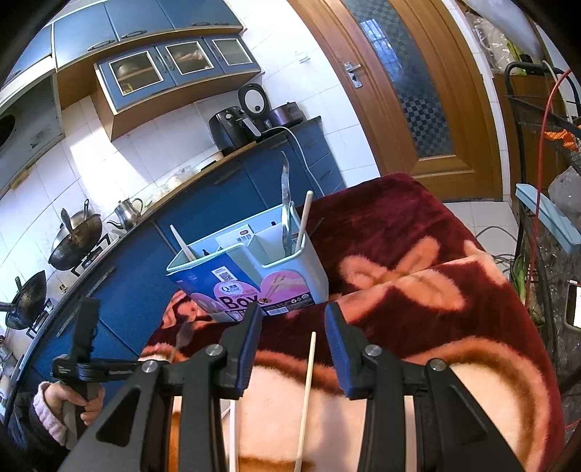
Prompt: Kindly provide the distance between the spot at (419,261) and the spot at (220,306). Answer in cm.
Response: ~26.5 cm

Prompt: What's the camera depth reading for the spot at (213,191)? Answer in cm.
Response: ~83.4 cm

Prompt: Estimate depth: the spot at (263,247). Answer in cm.
Response: ~28.9 cm

Prompt: Roughly how far is the spot at (291,356) from the spot at (372,137) in the actual scene? Answer in cm.
Response: ~140.1 cm

Prompt: Would you say the spot at (419,261) sits under 34 cm away from the camera?
Response: yes

Prompt: I'd like to know the distance between the spot at (454,341) and the spot at (263,247). Answer in cm.
Response: ~24.3 cm

Prompt: How far does the camera sit from the spot at (454,341)? Answer in cm.
Response: ~13.7 cm

Prompt: How far is the spot at (372,137) from where the picture was taken? Answer in cm.
Response: ~121.2 cm

